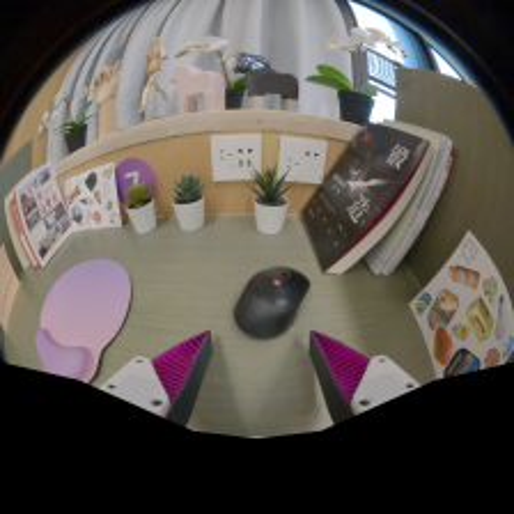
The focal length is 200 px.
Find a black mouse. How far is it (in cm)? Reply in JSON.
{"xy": [269, 301], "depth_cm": 19.9}
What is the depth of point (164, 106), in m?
0.484
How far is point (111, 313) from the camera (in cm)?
20.5
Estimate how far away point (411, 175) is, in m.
0.170
